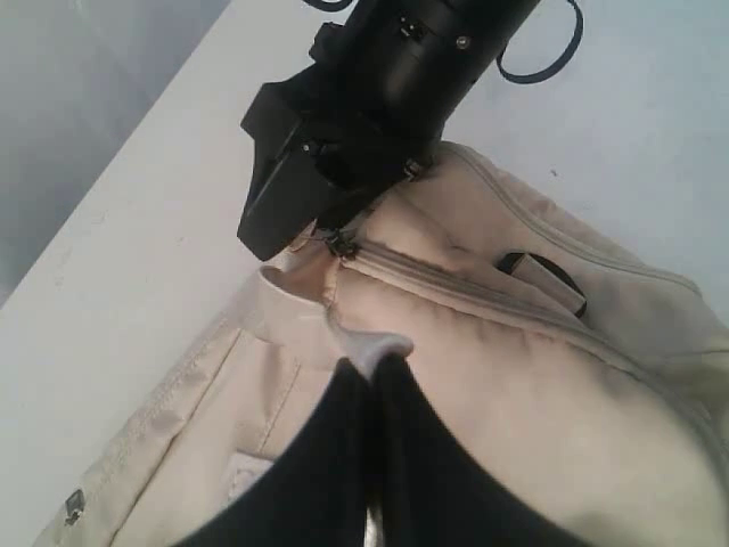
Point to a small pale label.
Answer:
(245, 472)

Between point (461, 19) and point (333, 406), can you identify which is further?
point (461, 19)

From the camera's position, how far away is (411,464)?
0.08 m

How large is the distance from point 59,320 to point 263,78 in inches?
12.53

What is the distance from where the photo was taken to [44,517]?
0.43m

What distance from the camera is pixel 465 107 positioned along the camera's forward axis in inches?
22.07

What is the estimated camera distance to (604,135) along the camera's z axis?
0.50m

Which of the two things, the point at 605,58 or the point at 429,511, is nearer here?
the point at 429,511

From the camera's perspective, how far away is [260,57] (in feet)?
2.08

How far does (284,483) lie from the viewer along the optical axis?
2.83 inches

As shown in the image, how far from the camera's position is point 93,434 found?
450 millimetres

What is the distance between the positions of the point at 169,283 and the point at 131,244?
6.7cm

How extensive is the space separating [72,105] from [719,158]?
23.60 inches

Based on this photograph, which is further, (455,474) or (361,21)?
(361,21)

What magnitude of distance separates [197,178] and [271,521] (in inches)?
20.97

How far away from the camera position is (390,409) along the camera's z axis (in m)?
0.09

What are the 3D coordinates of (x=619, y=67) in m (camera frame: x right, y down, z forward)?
(0.244, -0.171, 0.539)

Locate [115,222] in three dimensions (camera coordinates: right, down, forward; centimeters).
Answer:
(-24.4, -2.5, 55.8)
